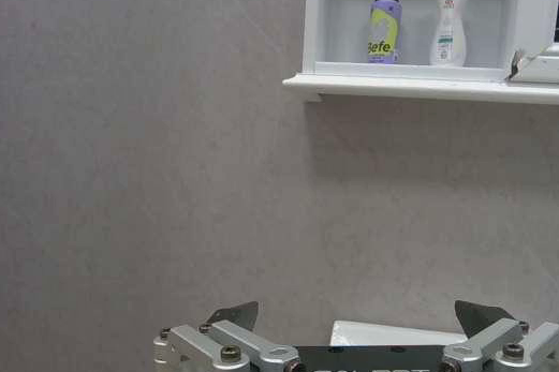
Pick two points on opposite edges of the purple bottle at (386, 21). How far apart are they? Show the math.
Real size ≈ 4.1 cm
Opposite edges: (370, 20), (400, 22)
Size in the image = √((400 - 370)² + (22 - 20)²) = 30 px
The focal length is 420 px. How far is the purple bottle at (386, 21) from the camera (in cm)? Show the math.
Depth = focal length · real size / size in the image = 420 · 4.1 / 30 = 57.4 cm
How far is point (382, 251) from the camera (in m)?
0.674
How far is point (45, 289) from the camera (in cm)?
76.4
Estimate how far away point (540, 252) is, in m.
0.641
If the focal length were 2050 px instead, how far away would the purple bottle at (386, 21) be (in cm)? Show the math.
Depth = focal length · real size / size in the image = 2050 · 4.1 / 30 = 280.2 cm
